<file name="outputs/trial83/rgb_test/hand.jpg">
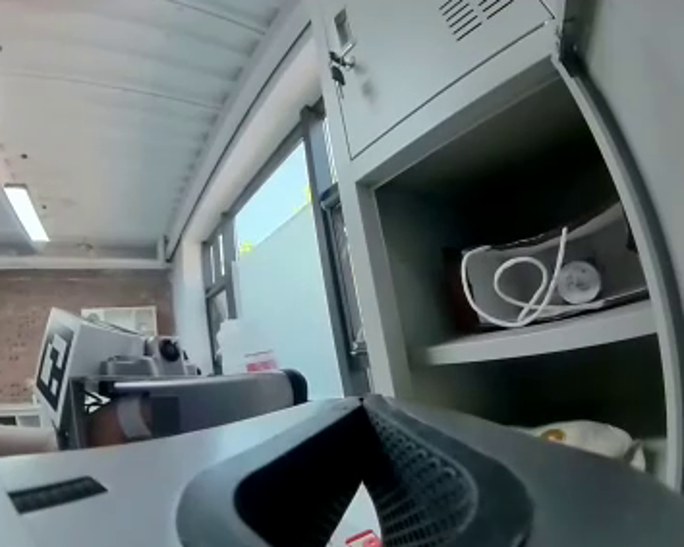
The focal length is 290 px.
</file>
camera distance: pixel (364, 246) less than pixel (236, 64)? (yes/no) Yes.
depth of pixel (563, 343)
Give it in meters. 0.2 metres.
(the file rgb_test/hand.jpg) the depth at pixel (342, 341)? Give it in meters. 1.4 metres.
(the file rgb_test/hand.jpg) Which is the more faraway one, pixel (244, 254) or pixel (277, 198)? Pixel (244, 254).
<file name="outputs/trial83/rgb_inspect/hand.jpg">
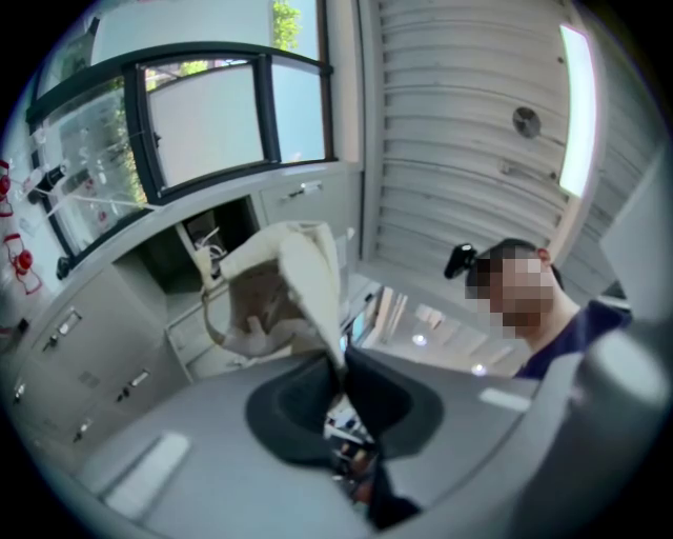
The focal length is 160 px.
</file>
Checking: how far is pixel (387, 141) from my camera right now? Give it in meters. 1.3 metres.
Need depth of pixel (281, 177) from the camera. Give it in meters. 0.5 metres.
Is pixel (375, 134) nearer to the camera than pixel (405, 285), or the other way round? Pixel (375, 134).
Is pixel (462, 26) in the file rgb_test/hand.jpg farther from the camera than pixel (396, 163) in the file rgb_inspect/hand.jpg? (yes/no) No.
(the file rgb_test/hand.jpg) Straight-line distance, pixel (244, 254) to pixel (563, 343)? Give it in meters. 2.6 metres.
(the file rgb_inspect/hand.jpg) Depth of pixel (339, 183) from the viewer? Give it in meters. 0.7 metres.
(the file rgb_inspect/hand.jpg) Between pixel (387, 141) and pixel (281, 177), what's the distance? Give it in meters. 1.5 metres.
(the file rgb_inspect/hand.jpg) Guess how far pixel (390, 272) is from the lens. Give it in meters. 1.9 metres.
